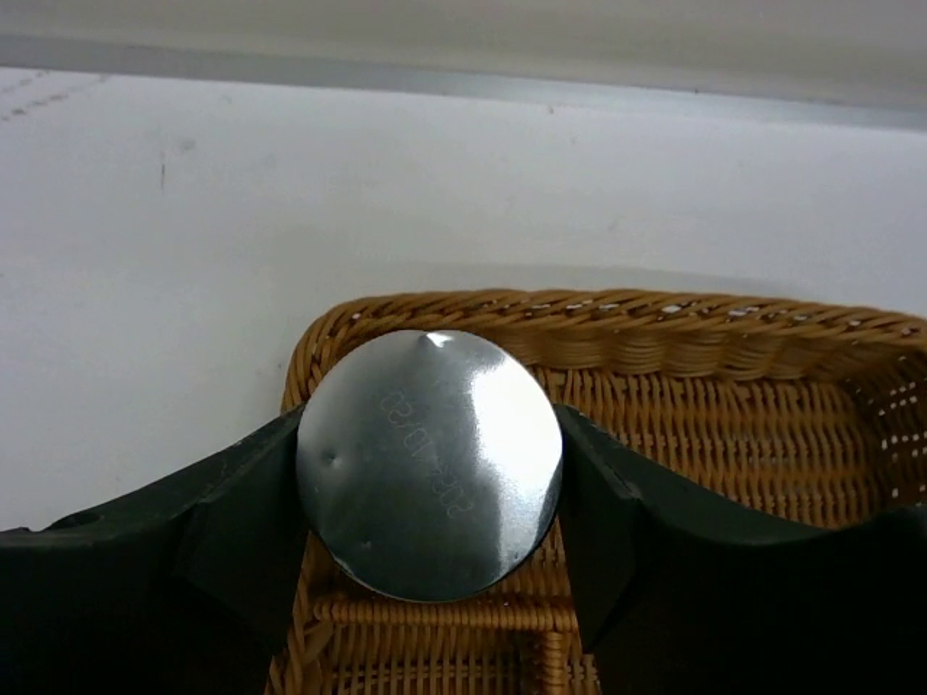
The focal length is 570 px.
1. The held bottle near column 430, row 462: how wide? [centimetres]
About 5.8 cm
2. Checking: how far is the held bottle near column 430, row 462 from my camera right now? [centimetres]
About 12.1 cm
